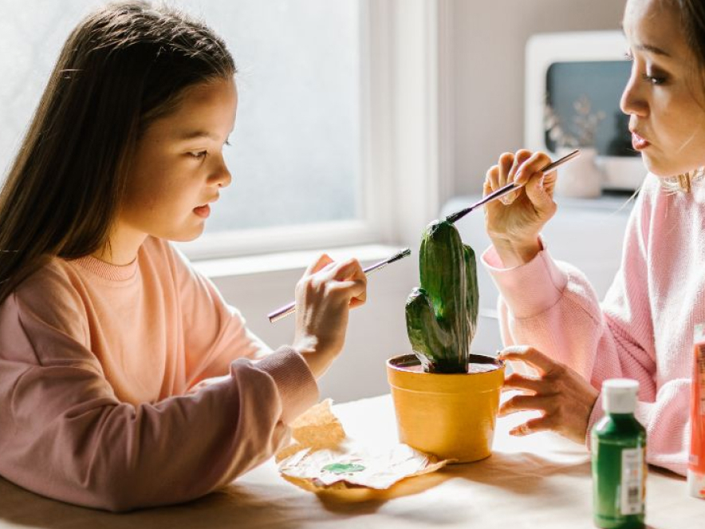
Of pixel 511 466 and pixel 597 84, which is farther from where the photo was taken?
pixel 597 84

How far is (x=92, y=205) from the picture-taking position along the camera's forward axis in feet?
4.20

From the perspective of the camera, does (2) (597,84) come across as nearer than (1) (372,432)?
No

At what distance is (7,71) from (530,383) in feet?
4.72

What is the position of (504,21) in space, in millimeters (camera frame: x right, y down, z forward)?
(340, -545, 2794)

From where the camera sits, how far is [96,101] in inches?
50.6

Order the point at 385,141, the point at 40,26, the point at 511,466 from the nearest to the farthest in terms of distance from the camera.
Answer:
1. the point at 511,466
2. the point at 40,26
3. the point at 385,141

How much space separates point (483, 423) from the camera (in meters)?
1.21

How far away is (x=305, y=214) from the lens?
2745 millimetres

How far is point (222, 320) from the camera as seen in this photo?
4.99 ft

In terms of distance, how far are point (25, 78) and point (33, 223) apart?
1.15 metres

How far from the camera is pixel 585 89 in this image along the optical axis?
2.57 metres

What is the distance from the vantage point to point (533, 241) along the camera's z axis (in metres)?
1.37

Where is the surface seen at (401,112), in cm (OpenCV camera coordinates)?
(11, -34, 280)

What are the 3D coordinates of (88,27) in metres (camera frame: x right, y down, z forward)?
(-0.27, -0.24, 1.32)

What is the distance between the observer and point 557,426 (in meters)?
1.24

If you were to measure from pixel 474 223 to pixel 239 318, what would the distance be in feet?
3.51

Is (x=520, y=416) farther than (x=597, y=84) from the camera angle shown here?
No

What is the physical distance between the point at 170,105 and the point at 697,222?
22.1 inches

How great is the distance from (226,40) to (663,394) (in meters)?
1.65

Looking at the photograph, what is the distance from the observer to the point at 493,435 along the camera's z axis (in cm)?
124

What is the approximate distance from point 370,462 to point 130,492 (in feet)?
0.78

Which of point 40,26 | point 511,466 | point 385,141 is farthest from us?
point 385,141
